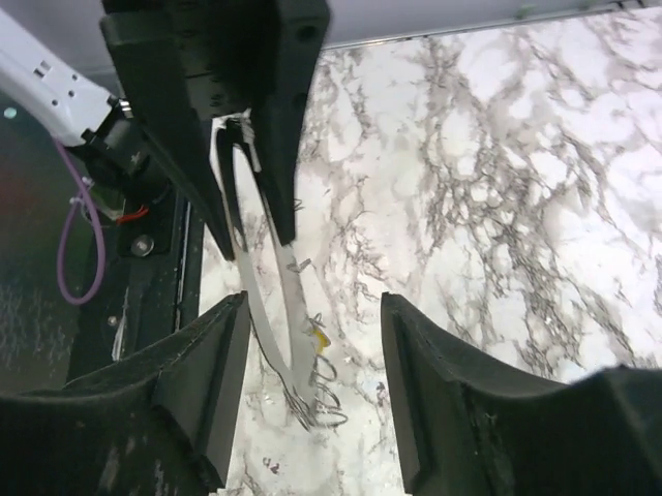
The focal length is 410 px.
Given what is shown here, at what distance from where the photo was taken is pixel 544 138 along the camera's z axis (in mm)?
536

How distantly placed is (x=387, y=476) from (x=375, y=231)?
0.270 metres

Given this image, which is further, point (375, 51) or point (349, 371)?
point (375, 51)

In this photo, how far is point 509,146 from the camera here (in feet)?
1.763

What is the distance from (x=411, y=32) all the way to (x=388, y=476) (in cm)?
65.1

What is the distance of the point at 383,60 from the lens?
0.625 metres

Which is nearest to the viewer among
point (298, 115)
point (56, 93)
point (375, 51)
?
point (298, 115)

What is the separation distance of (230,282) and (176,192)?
16.0 centimetres

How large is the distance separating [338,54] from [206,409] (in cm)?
64.9

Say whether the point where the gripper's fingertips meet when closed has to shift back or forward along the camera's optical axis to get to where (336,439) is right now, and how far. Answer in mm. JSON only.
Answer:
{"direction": "forward", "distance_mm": 267}

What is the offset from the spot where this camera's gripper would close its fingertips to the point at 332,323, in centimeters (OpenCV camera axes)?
(0.4, 6.4, 31.7)

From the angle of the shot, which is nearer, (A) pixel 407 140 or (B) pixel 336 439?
(B) pixel 336 439

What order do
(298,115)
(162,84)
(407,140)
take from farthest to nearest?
(407,140) → (298,115) → (162,84)

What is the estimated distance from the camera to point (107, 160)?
446mm

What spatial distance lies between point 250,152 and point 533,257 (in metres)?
0.393

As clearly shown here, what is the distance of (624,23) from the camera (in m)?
0.603

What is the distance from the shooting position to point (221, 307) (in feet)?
0.405

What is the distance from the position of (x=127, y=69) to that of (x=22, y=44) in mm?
341

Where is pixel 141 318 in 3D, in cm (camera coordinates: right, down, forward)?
(-23.7, 8.3, 49.6)

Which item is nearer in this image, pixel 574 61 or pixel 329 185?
pixel 329 185

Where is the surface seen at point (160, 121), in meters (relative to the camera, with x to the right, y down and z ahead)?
(-0.066, -0.050, 0.154)

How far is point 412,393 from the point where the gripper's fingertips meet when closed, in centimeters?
5.2

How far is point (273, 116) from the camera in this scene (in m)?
0.176

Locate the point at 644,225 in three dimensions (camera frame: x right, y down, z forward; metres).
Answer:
(0.366, -0.030, 0.472)

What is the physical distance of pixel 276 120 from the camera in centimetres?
17.8

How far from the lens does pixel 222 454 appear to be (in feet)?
0.368

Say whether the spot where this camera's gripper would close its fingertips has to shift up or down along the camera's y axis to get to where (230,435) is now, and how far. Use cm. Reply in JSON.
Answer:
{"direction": "down", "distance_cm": 3.5}
